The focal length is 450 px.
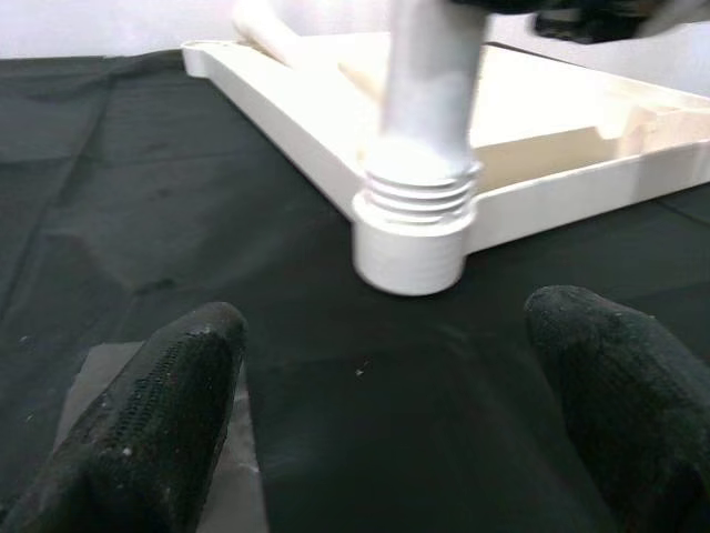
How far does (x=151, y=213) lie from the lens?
0.273 m

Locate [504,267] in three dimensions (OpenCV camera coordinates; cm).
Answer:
(7.6, 0.1, 23.6)

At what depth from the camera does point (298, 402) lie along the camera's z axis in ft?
0.537

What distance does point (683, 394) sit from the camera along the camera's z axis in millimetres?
61

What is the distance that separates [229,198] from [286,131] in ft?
0.218

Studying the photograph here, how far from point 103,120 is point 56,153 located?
0.266 ft

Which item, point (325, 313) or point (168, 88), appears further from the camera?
point (168, 88)

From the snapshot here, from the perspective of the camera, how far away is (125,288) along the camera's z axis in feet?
0.701

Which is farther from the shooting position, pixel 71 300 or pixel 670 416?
pixel 71 300

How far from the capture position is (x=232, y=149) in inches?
14.23

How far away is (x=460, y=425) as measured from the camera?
0.157m

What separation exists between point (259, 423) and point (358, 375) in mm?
41

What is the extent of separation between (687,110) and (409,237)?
0.847 ft

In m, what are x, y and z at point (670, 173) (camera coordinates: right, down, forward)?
(0.204, -0.060, 0.295)

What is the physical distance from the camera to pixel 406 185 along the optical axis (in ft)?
0.600

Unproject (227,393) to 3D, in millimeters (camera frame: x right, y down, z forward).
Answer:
(-25, 24, 86)

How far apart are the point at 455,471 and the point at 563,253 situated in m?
0.153

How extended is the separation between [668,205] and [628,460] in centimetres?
30.0

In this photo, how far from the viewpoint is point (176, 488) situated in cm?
6.5

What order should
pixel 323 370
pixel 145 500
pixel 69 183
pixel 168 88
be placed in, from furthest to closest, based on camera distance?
pixel 168 88, pixel 69 183, pixel 323 370, pixel 145 500

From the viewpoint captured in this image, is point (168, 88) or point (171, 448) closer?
point (171, 448)

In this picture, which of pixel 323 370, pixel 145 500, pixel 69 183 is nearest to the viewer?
pixel 145 500

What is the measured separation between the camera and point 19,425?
0.502 ft
